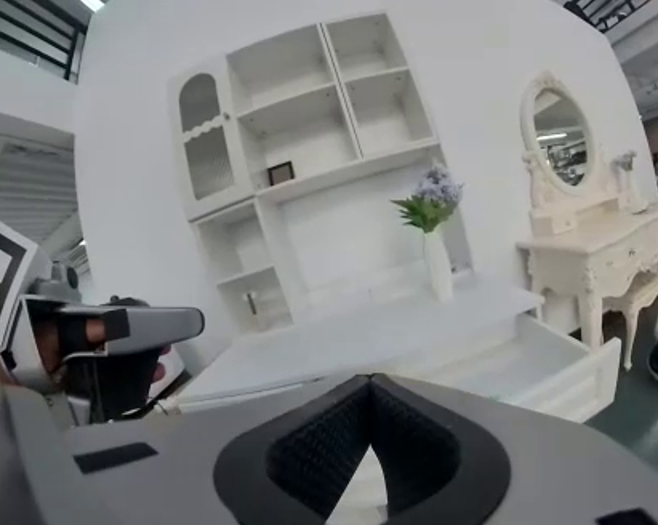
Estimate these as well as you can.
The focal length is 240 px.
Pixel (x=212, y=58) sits 31 inches from the camera.
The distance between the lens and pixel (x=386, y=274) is 42 inches.
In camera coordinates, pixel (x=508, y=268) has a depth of 39 inches.
